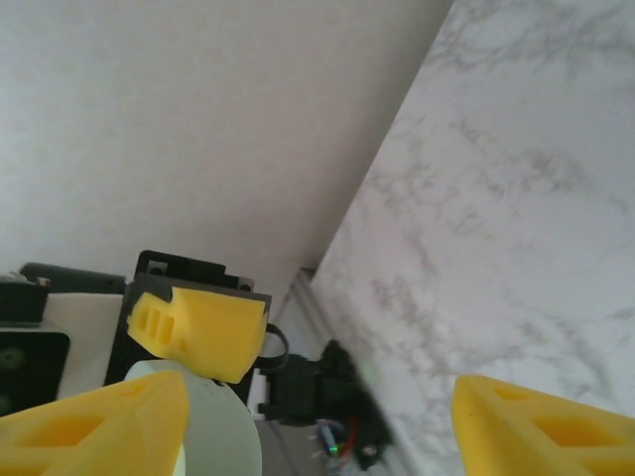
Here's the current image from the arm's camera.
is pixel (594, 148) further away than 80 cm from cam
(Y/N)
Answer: N
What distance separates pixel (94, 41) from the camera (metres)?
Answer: 0.53 m from the camera.
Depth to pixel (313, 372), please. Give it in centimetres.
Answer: Depth: 54 cm.
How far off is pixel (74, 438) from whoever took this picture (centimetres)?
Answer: Roughly 7 cm from the viewpoint.
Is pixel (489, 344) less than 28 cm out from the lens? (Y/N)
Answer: N
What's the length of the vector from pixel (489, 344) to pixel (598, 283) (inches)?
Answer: About 5 in apart.
